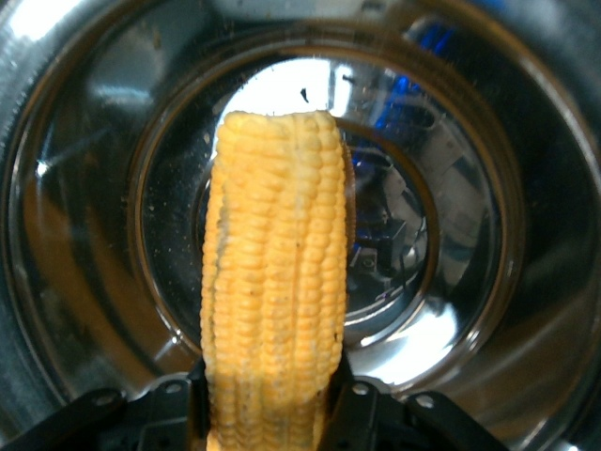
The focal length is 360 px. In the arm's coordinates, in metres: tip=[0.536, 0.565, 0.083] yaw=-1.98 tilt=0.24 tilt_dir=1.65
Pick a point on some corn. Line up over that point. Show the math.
Corn: pixel (272, 282)
Where the gripper would land: (278, 359)
Gap right in the image: about 0.009 m
Gap up in the image: about 0.052 m
Image right, in the arm's axes = (cos(yaw), sin(yaw)) = (cos(-1.98), sin(-1.98)) = (-0.398, -0.917)
Image up, in the arm's axes = (-sin(yaw), cos(yaw)) = (0.917, -0.398)
Move = gap right * image right + gap up * image up = 0.009 * (-0.398, -0.917) + 0.052 * (0.917, -0.398) = (0.044, -0.029) m
New position = tip + move = (0.536, 0.565) + (0.044, -0.029) = (0.580, 0.536) m
Length of the move = sqrt(0.044^2 + (-0.029)^2) = 0.053 m
Already lined up (within 0.02 m)? 0.053 >= 0.02, so no
